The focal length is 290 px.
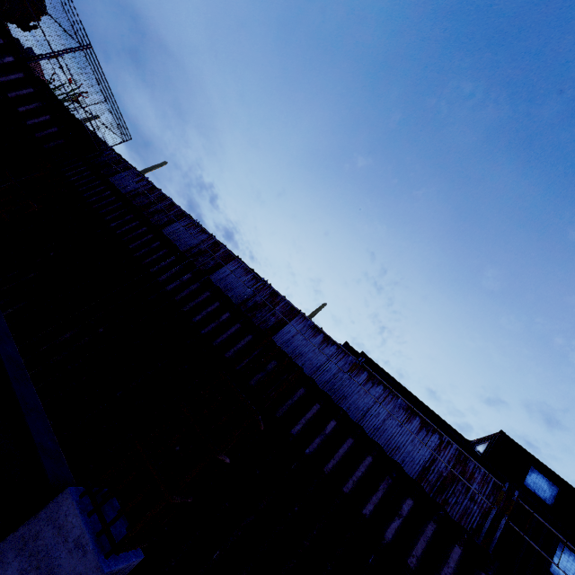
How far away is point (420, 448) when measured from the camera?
8.45 meters

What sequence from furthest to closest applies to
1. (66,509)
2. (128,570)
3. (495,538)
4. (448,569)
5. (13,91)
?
(13,91) > (495,538) > (448,569) > (128,570) > (66,509)

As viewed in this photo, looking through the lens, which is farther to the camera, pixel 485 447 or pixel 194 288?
pixel 485 447

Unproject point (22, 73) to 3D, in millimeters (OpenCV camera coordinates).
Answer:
(-10087, -8169, 10961)

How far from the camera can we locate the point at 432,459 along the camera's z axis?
8.28m

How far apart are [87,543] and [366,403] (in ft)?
27.9

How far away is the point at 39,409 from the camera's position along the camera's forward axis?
2.71 meters

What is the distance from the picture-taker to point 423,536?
5.41 meters

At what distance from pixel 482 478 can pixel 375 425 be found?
3046 millimetres

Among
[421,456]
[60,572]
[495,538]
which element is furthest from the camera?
[421,456]

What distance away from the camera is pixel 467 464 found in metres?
8.20

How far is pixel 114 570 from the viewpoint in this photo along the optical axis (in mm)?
1897

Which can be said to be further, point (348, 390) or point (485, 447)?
point (485, 447)

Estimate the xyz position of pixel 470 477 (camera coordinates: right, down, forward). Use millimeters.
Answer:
(5097, 5298, 8016)

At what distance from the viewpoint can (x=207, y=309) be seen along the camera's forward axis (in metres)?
8.38

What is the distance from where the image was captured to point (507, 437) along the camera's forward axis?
1087 cm

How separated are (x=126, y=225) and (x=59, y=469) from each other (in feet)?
33.0

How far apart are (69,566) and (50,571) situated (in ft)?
0.36

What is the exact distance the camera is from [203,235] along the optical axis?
13742 millimetres

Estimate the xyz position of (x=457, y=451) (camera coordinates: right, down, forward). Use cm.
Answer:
(497, 479, 839)

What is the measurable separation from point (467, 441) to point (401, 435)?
682 centimetres

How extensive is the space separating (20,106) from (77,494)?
51.5 ft
